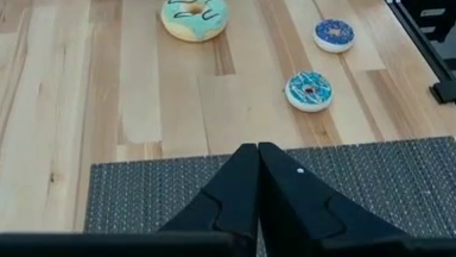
Tell me how wide the blue-iced donut seen at (308, 87) is. Measure in m. Answer in a sentence. Answer: The breadth of the blue-iced donut seen at (308, 87) is about 0.048 metres.
the blue-iced donut seen at (308, 87) or the pale iced donut seen at (194, 10) nearer to camera
Answer in a sentence. Answer: Comparing the blue-iced donut seen at (308, 87) and the pale iced donut seen at (194, 10), the smaller distance from the camera belongs to the blue-iced donut.
